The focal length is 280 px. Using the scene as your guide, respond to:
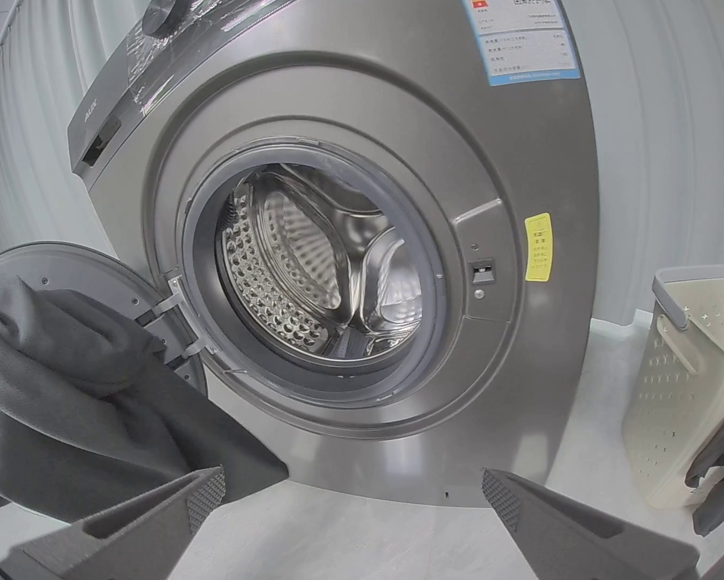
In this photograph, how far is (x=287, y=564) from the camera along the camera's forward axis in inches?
14.63

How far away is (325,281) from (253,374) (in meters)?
0.29

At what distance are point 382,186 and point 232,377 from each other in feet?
1.23

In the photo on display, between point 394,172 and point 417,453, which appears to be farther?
point 417,453

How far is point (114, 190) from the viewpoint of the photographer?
29.5 centimetres

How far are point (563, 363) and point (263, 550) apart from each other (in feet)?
2.11

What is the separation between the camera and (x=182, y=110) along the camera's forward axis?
0.23 metres

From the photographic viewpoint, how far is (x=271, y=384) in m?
0.38

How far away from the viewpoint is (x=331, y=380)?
15.33 inches

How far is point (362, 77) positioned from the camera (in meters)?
0.18

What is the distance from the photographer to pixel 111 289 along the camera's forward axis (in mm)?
283

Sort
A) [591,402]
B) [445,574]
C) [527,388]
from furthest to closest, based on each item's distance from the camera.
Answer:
[591,402] > [445,574] > [527,388]

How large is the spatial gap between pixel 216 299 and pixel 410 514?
525mm

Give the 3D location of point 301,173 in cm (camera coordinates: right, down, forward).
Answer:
(-11.5, -23.1, 52.9)

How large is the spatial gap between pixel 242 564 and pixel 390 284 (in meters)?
0.69

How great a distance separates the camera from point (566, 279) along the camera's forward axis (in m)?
0.20

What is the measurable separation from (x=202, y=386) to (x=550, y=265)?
47.0cm

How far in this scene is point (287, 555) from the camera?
0.39m

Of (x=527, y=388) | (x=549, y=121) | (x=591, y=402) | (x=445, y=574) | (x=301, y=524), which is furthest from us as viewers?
(x=591, y=402)

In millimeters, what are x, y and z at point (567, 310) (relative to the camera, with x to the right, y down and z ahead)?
(181, 12, 214)

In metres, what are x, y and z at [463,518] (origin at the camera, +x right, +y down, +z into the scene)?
(0.197, 0.414, 0.394)

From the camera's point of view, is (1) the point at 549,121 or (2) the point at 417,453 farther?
(2) the point at 417,453

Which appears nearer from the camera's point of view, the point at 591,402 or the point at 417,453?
the point at 417,453
